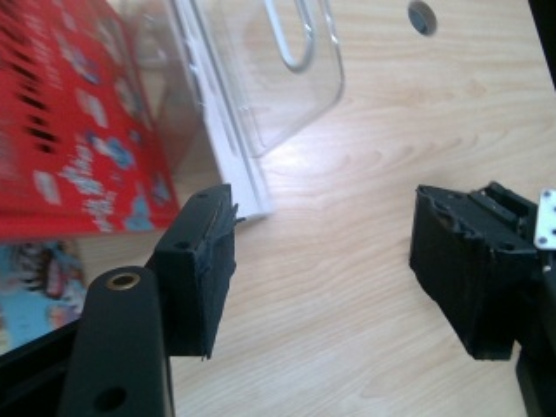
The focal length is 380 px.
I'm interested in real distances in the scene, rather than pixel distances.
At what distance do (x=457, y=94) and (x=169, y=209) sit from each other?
0.399 m

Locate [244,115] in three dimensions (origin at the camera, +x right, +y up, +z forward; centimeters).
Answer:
(-2.0, 5.4, 22.0)

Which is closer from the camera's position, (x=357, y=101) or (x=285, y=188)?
(x=285, y=188)

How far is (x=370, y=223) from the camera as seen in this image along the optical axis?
0.387 m

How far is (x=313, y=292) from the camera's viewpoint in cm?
34.6

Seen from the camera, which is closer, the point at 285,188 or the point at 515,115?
the point at 285,188

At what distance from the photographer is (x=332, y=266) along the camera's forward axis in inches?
14.16

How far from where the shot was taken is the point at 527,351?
0.069m

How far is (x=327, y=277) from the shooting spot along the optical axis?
0.355m

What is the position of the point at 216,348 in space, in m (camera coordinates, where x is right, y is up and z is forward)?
(-0.049, -0.112, 0.303)

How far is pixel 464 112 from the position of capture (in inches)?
18.86

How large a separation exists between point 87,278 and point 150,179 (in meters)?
0.088

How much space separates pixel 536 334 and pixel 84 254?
28.1cm

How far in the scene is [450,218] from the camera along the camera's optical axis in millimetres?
85

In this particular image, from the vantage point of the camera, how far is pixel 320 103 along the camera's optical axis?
0.788ft

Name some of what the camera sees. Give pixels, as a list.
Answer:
- clear plastic stand [284,79]

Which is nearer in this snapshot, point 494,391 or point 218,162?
point 218,162

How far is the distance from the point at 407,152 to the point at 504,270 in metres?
0.378
